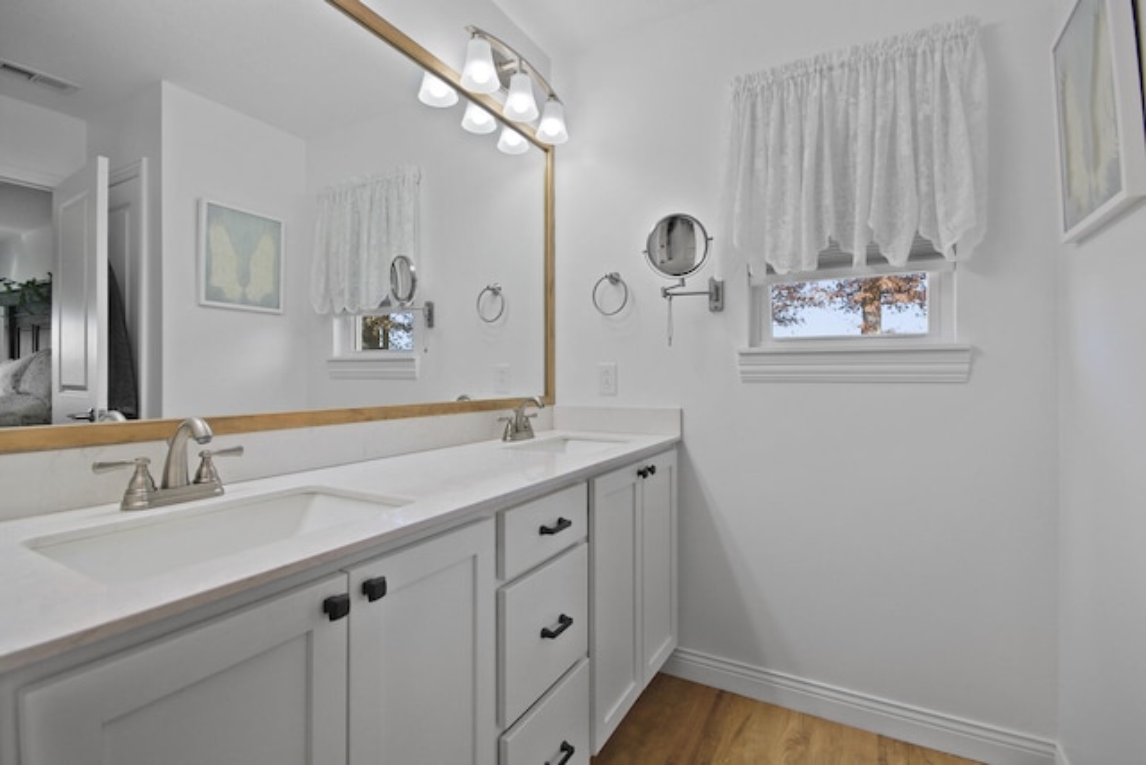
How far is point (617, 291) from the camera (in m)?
2.246
